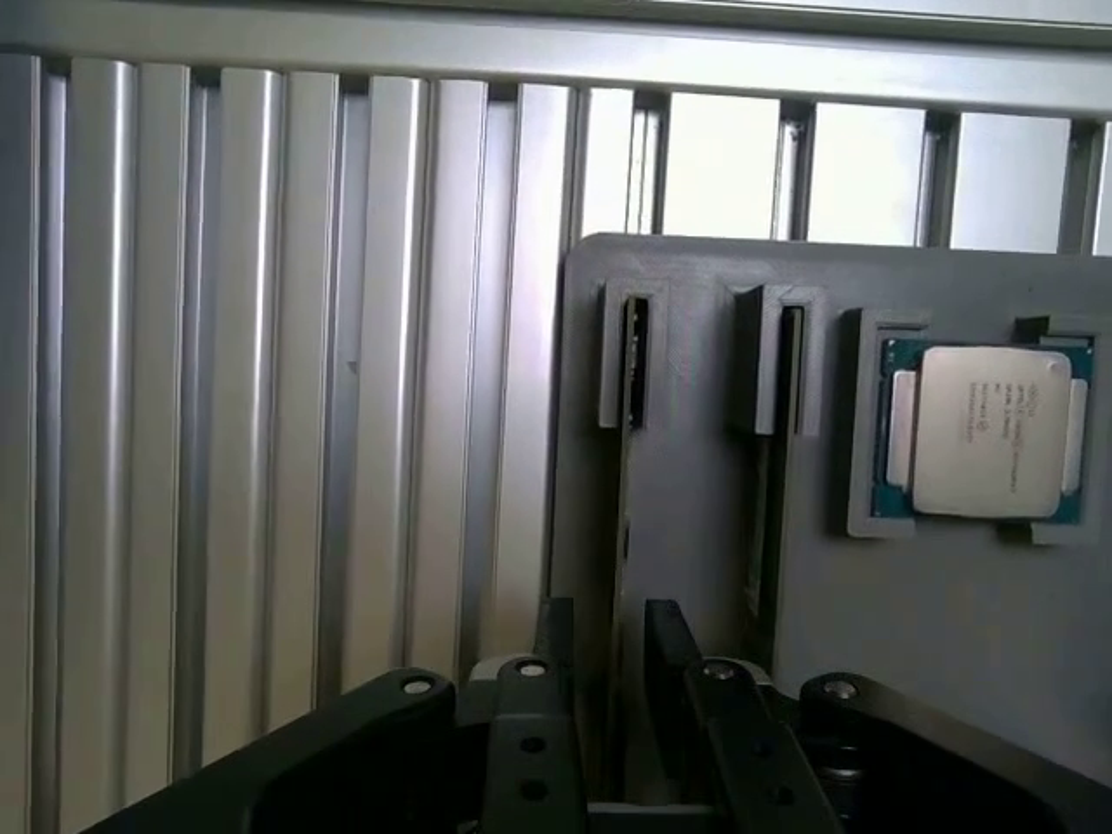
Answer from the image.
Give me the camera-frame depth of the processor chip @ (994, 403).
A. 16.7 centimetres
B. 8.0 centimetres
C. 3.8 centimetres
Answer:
A.
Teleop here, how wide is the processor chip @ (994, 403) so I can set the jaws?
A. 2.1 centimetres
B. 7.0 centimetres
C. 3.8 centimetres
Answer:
C.
